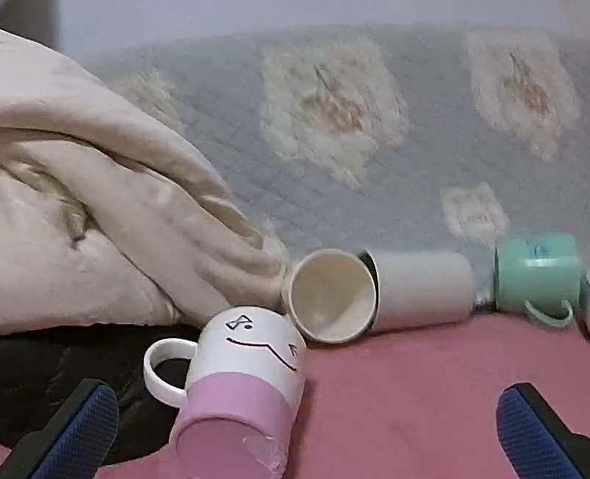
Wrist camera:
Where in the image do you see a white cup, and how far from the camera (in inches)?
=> (423, 289), 16 inches
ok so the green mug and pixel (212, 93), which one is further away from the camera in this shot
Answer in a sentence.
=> Of the green mug and pixel (212, 93), the more distant from the viewpoint is pixel (212, 93).
